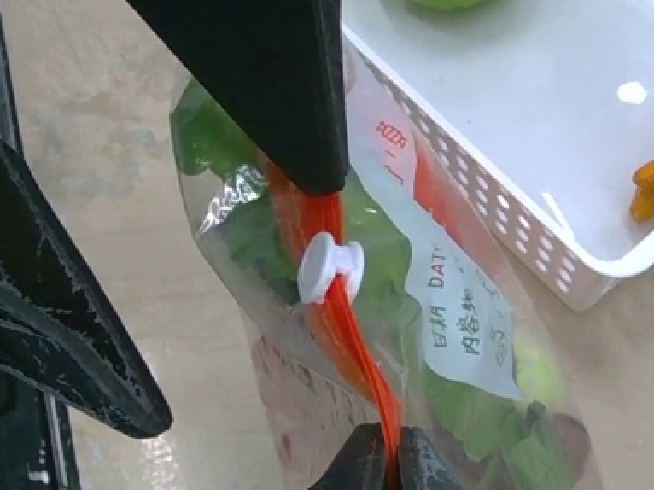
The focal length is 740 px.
Of point [212, 345] and point [279, 344], the camera is closer to point [279, 344].
Of point [226, 40] and point [369, 183], the camera is closer to point [226, 40].
Of point [99, 204] and point [11, 173], the camera is closer to point [11, 173].
Seen from the camera, point [255, 57] lies at a depth of one hundred sixty-two millimetres.
